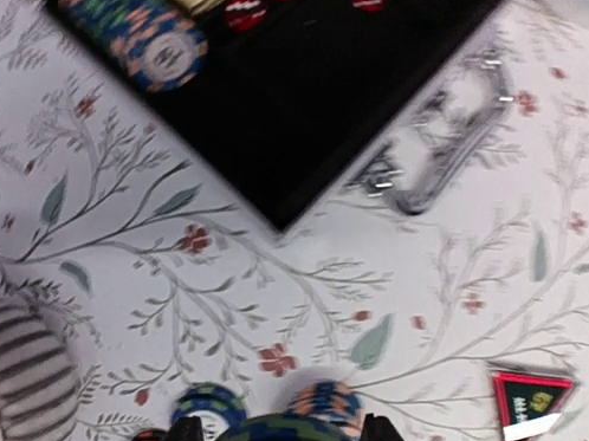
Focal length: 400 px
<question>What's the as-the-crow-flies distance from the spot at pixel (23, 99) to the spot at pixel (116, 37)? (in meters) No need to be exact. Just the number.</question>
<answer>0.09</answer>
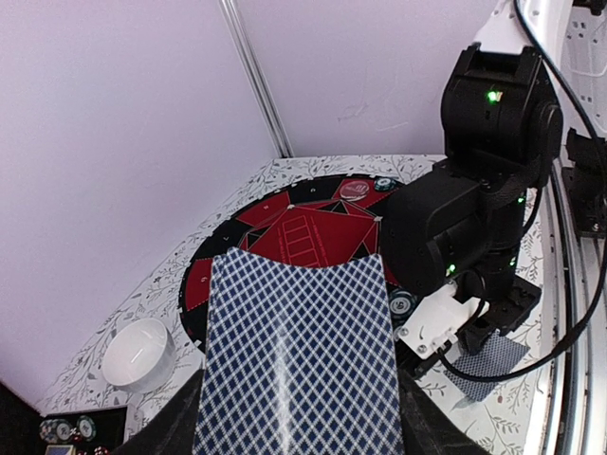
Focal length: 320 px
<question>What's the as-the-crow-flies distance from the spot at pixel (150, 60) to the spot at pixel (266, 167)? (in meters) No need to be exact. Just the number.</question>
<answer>0.44</answer>
